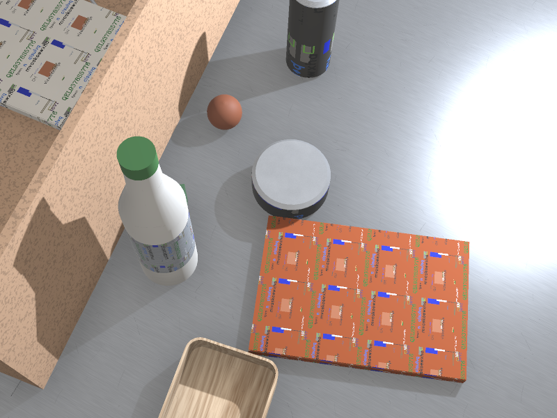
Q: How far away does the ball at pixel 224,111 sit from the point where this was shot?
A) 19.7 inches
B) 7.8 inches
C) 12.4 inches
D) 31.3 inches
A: D
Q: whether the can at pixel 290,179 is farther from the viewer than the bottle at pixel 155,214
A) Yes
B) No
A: A
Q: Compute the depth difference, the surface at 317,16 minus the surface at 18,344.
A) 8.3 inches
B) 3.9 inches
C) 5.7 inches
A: C
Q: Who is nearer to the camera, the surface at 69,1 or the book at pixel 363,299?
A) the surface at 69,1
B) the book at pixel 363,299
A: B
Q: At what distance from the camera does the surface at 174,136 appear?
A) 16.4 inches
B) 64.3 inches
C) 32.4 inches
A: C
